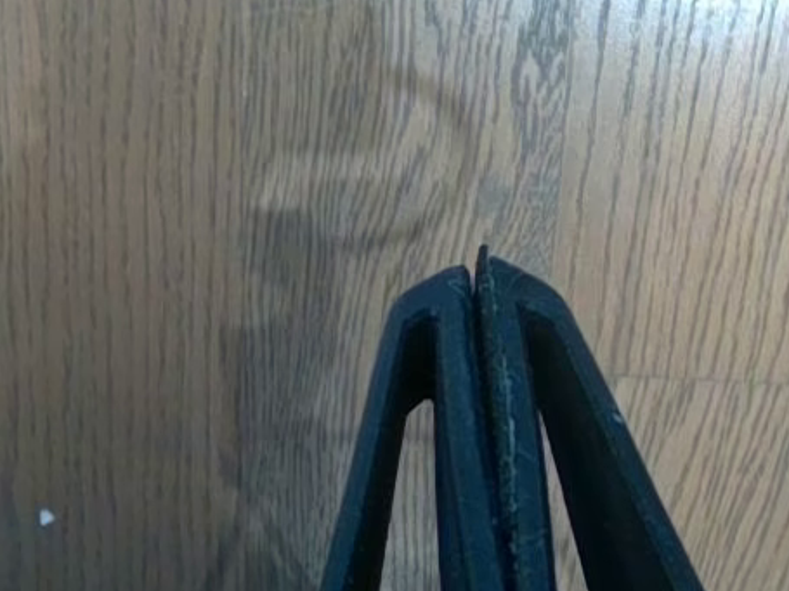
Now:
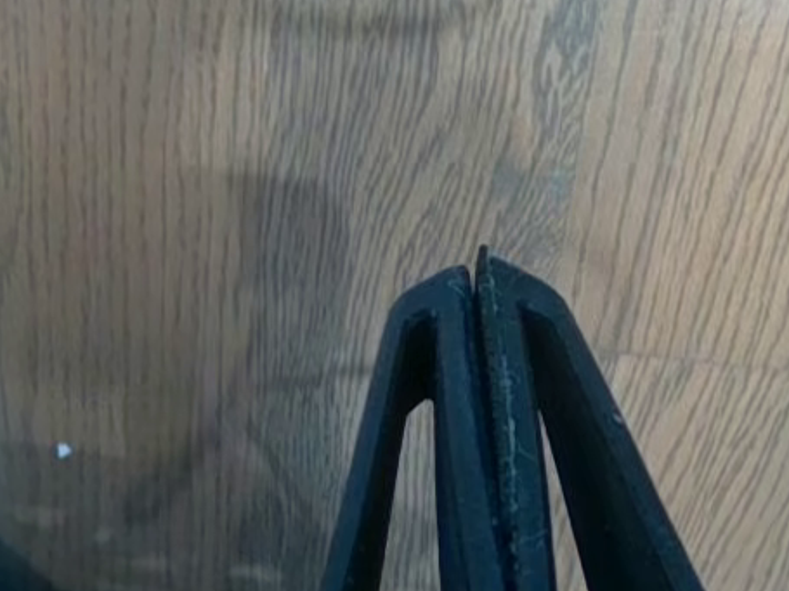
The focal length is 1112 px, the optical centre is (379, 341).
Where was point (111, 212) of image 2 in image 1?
[93, 253]
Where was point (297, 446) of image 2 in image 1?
[290, 500]
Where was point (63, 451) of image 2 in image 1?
[45, 518]
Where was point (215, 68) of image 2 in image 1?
[195, 98]
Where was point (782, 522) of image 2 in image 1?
out of view
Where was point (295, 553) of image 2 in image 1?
out of view
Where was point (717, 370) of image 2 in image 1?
[719, 388]
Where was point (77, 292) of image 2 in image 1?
[58, 341]
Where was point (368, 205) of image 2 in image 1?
[353, 232]
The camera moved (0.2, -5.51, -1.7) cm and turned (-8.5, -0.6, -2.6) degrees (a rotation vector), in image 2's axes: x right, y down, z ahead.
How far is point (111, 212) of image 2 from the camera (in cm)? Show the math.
In image 1: (93, 253)
Lens distortion: small
Corrected for the turn = (93, 253) rotated by (8.5, 0.6, 2.6) degrees = (107, 71)
Shift in y = 71 - 212 = -141 px
Pixels from centre = 71 - 341 = -270 px
Depth = (focal length × move down - pixels from centre × move ahead) / shift = (1112 × (-5.51) - (-270) × (-1.7)) / (-141) = (-6127.12 - 459) / (-141) = -6586.12 / (-141) = 46.7 cm
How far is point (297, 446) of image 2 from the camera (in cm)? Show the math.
In image 1: (290, 500)
Lens distortion: small
Corrected for the turn = (290, 500) rotated by (8.5, 0.6, 2.6) degrees = (299, 330)
Shift in y = 330 - 446 = -116 px
Pixels from centre = 330 - 341 = -11 px
Depth = (focal length × move down - pixels from centre × move ahead) / shift = (1112 × (-5.51) - (-11) × (-1.7)) / (-116) = (-6127.12 - 18.7) / (-116) = -6145.82 / (-116) = 53.0 cm
